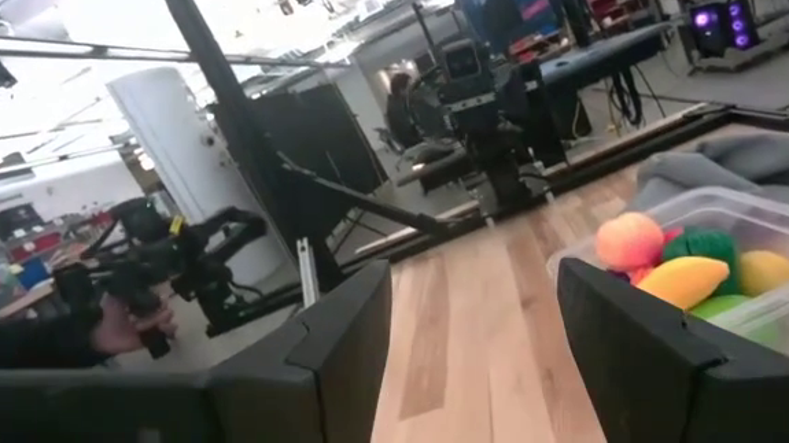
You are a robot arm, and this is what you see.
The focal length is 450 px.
Operator: Is the yellow banana @ x=686, y=283 positioned less than 50 centimetres from the arm's fingertips?
Robot: yes
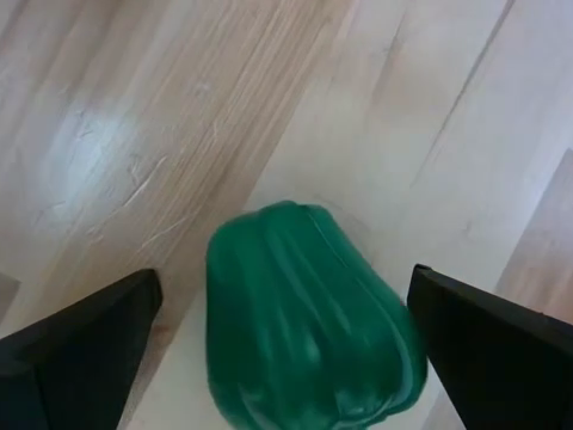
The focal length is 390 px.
Operator: Is the dark green toy pepper @ x=315, y=315 positioned less than 4 centimetres from the arm's fingertips?
Robot: yes
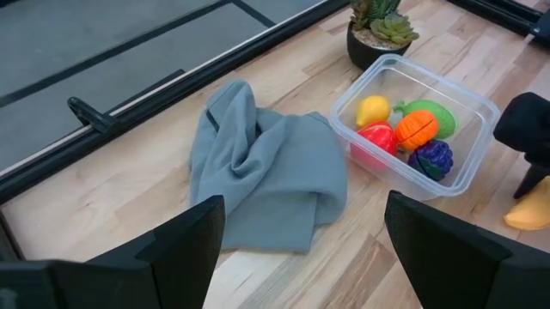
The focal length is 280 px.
Operator: Is the grey cloth @ x=267, y=172 positioned less than 40 centimetres from the arm's fingertips?
Robot: yes
